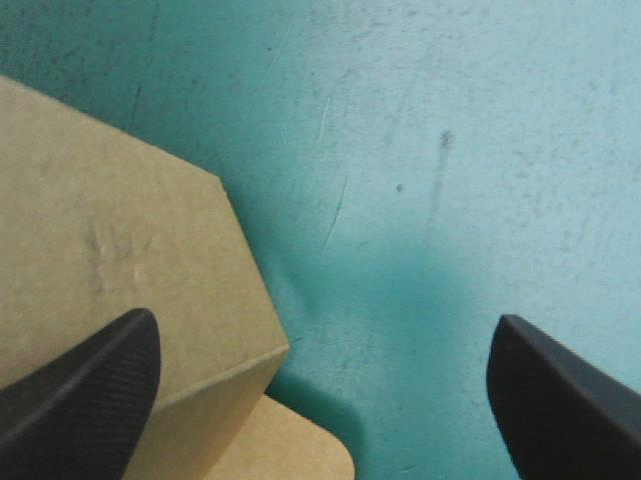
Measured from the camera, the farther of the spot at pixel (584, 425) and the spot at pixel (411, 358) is the spot at pixel (411, 358).
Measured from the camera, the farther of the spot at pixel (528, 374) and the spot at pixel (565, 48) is the spot at pixel (565, 48).
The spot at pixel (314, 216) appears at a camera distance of 11.4 inches.
